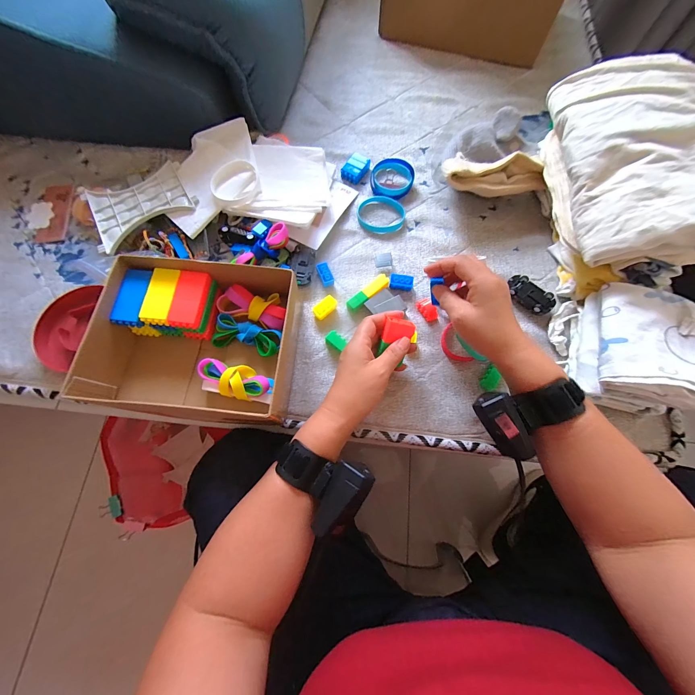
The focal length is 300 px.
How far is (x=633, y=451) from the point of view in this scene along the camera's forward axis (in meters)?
0.266

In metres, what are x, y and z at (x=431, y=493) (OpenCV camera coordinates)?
(0.213, 0.369, 0.759)

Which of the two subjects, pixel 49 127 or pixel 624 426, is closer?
pixel 624 426

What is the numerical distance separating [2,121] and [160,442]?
2.051 ft

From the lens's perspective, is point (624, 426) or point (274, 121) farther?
point (274, 121)

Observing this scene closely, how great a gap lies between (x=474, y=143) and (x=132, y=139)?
0.556 metres

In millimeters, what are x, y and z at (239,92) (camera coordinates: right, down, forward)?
(-160, -376, 444)

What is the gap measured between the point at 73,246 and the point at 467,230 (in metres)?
0.598

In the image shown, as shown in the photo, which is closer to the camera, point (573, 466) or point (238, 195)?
point (573, 466)

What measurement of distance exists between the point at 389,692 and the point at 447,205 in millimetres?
551

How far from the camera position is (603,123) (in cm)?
34.1

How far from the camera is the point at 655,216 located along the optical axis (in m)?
0.300

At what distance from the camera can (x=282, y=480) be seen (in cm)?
28.8

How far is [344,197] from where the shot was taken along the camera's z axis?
1.552ft

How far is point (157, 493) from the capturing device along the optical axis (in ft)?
1.845

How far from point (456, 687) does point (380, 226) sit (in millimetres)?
490

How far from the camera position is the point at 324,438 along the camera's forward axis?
11.69 inches

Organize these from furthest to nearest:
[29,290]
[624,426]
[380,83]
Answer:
[380,83]
[29,290]
[624,426]

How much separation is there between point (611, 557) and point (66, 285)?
70.7cm

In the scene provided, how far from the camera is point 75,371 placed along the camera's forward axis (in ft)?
1.024

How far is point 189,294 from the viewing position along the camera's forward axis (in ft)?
1.162

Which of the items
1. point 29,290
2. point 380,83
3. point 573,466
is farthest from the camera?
point 380,83

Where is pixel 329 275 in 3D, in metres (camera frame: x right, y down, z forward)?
(-0.025, -0.099, 0.415)
